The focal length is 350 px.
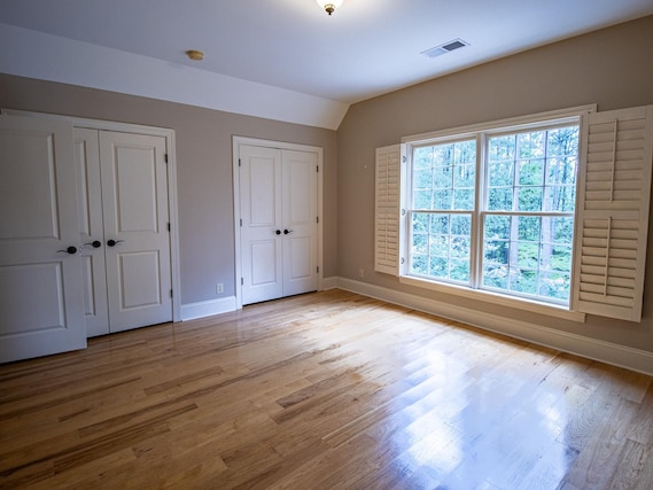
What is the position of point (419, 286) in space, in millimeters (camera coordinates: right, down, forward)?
(1171, 516, 4308)

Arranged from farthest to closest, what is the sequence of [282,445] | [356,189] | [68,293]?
[356,189]
[68,293]
[282,445]

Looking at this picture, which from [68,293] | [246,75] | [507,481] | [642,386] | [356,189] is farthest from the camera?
[356,189]

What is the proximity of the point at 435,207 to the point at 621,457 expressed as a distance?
288 centimetres

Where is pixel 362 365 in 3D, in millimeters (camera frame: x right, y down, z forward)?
(304, 1010, 2906)

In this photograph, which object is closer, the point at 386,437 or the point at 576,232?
the point at 386,437

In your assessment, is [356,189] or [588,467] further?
[356,189]

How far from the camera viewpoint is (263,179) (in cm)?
466

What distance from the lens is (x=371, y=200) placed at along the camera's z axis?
16.0 ft

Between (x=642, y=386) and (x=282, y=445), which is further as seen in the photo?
(x=642, y=386)

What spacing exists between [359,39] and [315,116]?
196 cm

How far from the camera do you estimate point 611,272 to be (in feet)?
8.93

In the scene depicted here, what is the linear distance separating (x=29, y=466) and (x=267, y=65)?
361cm

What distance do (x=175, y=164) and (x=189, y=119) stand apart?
21.5 inches

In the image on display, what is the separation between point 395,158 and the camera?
441 cm

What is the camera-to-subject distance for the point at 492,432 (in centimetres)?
202

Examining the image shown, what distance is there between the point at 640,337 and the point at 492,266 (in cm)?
132

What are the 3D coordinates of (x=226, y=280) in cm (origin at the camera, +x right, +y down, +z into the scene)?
(-125, 45, 444)

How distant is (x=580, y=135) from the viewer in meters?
2.84

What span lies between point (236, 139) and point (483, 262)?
325cm

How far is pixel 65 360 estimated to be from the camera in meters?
3.09

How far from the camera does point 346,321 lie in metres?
3.98

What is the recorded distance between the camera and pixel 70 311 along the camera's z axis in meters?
3.24
